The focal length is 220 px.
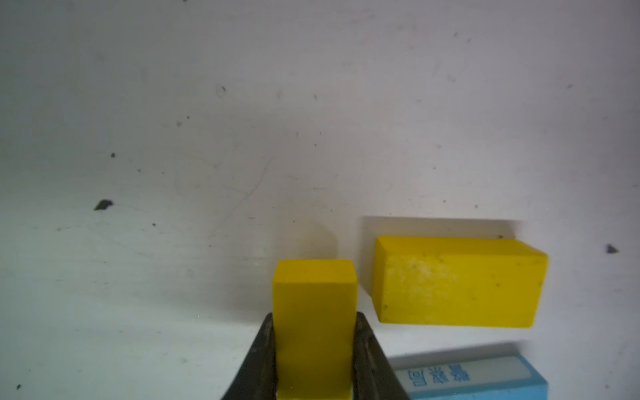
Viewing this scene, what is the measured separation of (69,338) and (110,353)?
2.1 cm

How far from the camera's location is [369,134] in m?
0.09

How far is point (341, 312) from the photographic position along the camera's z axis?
8.0cm

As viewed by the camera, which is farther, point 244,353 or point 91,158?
point 244,353

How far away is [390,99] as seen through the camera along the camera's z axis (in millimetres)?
83

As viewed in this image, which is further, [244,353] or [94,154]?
[244,353]

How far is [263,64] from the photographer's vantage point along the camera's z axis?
0.08 meters

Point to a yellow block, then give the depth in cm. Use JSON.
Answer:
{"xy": [314, 311], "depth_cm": 7.9}

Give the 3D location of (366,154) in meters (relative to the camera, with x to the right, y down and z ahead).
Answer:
(0.019, -0.016, 0.088)

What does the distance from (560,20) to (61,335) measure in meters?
0.25

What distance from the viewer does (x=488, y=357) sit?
109 millimetres

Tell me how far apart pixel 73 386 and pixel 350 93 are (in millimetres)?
200

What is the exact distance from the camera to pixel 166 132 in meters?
0.09

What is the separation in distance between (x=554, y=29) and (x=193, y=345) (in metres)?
0.19

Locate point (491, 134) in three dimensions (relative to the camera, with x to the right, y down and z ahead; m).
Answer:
(0.065, -0.022, 0.084)

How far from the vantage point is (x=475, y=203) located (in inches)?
3.60

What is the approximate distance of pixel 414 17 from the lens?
7.7 cm
